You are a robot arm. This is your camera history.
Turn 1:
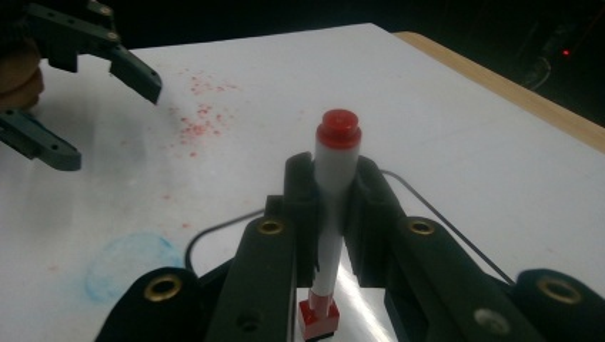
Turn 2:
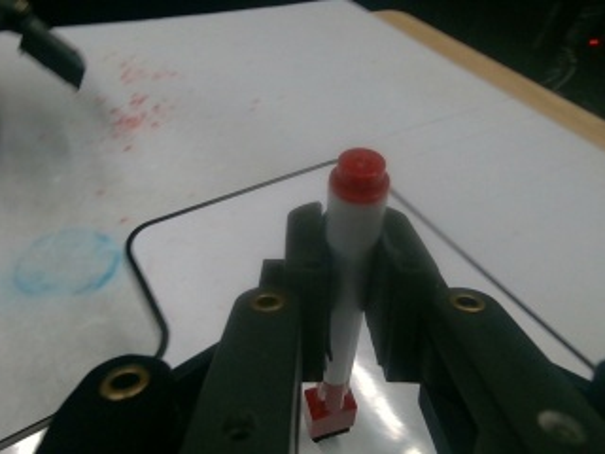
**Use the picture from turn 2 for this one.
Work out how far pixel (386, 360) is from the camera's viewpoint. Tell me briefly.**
Looks like 3.1 inches.

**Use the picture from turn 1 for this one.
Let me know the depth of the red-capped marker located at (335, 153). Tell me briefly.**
Maybe 3.1 inches.

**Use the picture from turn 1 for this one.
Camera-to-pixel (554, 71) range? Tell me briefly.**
I'd estimate 60.2 inches.

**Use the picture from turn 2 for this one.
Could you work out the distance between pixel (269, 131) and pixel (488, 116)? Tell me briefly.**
Looks like 7.7 inches.

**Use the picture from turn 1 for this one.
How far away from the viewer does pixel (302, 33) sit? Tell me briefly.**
Somewhere near 17.4 inches.

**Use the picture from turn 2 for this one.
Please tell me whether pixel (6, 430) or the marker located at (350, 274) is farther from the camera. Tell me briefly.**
Pixel (6, 430) is the farther one.

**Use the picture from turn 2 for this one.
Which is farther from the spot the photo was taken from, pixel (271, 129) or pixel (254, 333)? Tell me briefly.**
I'd go with pixel (271, 129).

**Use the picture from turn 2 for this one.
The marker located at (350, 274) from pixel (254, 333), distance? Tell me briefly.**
They're about 1.3 inches apart.

